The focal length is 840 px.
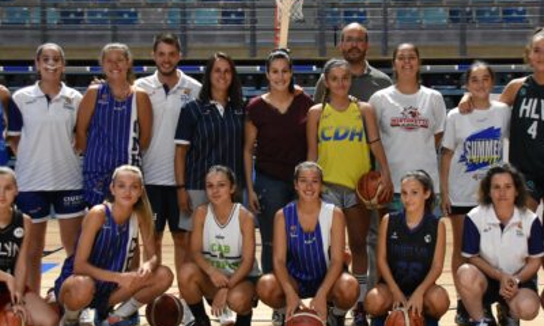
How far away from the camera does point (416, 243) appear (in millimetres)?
3903

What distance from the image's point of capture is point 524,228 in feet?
12.8

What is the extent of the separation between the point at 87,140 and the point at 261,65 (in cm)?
857

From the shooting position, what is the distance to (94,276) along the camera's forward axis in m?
3.90

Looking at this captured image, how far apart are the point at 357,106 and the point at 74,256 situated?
1565 millimetres

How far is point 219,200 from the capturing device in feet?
13.1

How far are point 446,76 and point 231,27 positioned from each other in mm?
3370

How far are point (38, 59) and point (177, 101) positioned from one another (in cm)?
72

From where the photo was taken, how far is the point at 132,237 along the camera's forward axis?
4057mm

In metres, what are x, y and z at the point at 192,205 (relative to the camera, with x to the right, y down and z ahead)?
(-0.40, 0.22, 4.24)

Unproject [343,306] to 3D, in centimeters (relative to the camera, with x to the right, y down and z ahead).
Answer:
(33, 67, 389)

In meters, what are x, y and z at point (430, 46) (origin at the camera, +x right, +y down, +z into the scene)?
(2.45, -1.80, 12.96)

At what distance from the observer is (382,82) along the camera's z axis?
451cm

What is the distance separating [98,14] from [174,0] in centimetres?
136

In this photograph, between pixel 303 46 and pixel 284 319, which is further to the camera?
pixel 303 46

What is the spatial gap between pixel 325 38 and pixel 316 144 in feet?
28.9

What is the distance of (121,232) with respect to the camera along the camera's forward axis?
4.00 metres

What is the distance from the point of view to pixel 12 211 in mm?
3950

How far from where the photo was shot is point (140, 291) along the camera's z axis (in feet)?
13.1

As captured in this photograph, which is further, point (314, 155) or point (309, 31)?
point (309, 31)

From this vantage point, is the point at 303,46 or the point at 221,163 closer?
the point at 221,163
